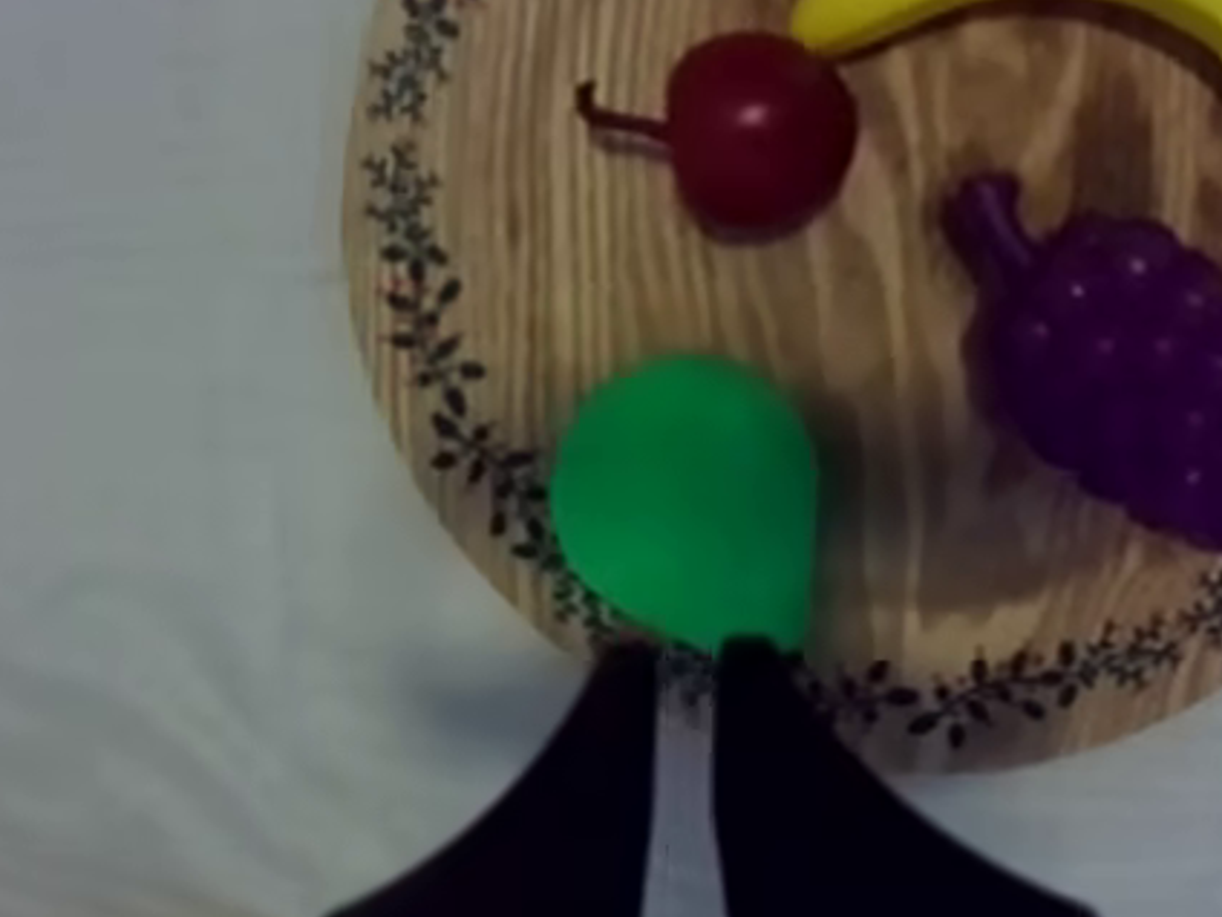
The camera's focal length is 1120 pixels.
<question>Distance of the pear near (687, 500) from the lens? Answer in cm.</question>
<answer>26.4 cm.</answer>
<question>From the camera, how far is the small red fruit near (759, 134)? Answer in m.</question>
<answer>0.253 m.</answer>
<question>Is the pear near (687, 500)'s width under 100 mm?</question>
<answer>Yep.</answer>
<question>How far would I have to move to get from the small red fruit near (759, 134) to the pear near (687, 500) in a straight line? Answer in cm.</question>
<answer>8.8 cm.</answer>
